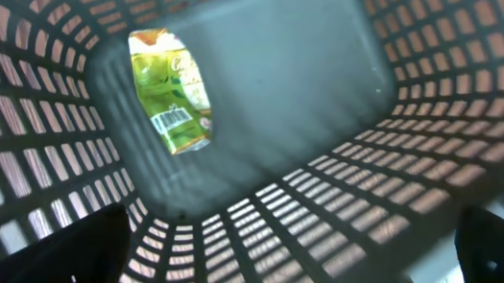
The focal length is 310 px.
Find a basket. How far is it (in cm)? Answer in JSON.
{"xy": [392, 49], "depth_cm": 42.0}
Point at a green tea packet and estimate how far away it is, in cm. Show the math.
Location: (169, 86)
Opposite edges: (150, 29), (190, 150)
Apparent size = √((190 - 150)² + (150 - 29)²) = 127 px
Real size ≈ 12.7 cm
Depth = focal length · real size / apparent size = 310 · 12.7 / 127 = 31.0 cm
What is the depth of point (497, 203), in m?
0.18
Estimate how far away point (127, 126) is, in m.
0.35
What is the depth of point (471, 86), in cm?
33.0
